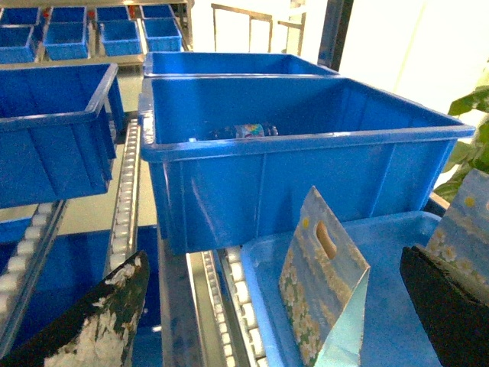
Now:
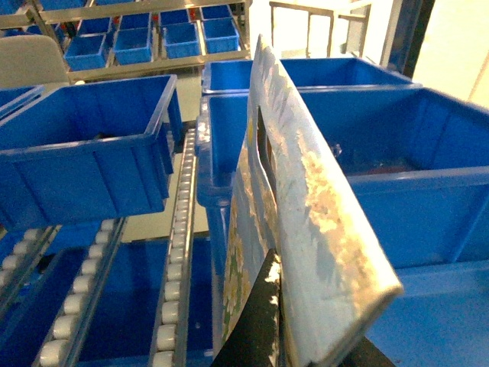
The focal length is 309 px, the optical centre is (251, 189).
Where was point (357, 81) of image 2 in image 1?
[291, 72]
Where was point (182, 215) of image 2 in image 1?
[126, 196]
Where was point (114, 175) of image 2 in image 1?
[53, 154]
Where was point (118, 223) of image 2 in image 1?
[57, 207]
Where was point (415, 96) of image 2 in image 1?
[339, 85]
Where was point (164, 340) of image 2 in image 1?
hidden
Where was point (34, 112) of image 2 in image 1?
out of view
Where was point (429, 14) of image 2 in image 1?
[349, 14]
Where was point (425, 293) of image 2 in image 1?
hidden
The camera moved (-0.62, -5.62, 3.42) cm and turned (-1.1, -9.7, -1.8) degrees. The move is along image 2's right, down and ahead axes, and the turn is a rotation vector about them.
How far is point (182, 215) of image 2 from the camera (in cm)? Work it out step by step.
Same point in image 1: (126, 196)
Lens distortion: small
With the camera's turn undone = (126, 196) rotated by (1.1, 9.7, 1.8) degrees = (183, 187)
Parallax in y = 187 - 215 = -28 px
Pixels from centre = 187 - 189 = -2 px
Depth = (focal length × move down - pixels from centre × move ahead) / parallax = (309 × (-5.62) - (-2) × 3.42) / (-28) = (-1736.58 - (-6.84)) / (-28) = -1729.74 / (-28) = 61.8 cm
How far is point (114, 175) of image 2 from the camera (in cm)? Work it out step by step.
Same point in image 1: (53, 154)
Lens distortion: small
With the camera's turn undone = (53, 154) rotated by (1.1, 9.7, 1.8) degrees = (121, 146)
Parallax in y = 146 - 175 = -29 px
Pixels from centre = 146 - 189 = -43 px
Depth = (focal length × move down - pixels from centre × move ahead) / parallax = (309 × (-5.62) - (-43) × 3.42) / (-29) = (-1736.58 - (-147.06)) / (-29) = -1589.52 / (-29) = 54.8 cm
